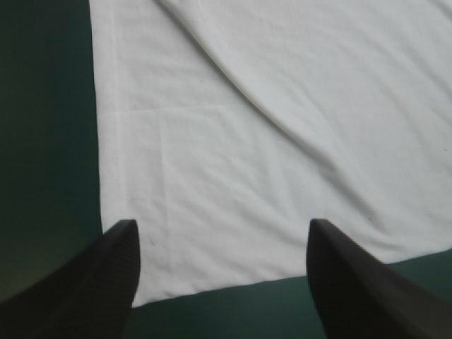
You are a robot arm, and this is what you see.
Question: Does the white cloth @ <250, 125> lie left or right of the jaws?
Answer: right

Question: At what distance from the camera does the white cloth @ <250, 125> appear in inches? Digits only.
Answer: 12.7

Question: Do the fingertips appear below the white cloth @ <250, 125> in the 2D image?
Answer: yes

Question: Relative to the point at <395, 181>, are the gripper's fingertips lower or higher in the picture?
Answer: lower

